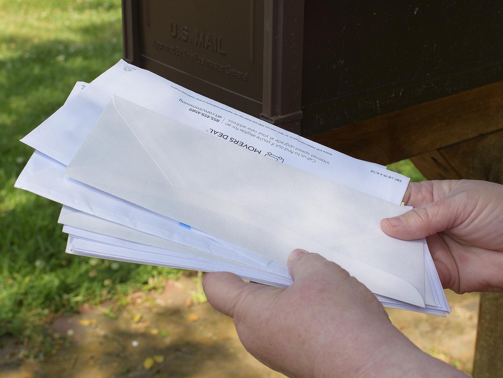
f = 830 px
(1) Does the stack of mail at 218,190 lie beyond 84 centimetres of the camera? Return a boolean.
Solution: false
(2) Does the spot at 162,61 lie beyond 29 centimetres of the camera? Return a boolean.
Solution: true
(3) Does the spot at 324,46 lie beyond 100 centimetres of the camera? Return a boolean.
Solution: false
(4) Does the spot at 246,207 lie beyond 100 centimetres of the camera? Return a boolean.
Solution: false
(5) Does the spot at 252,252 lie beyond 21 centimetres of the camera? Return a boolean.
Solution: true
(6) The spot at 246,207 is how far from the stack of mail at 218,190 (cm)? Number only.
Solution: 2.1
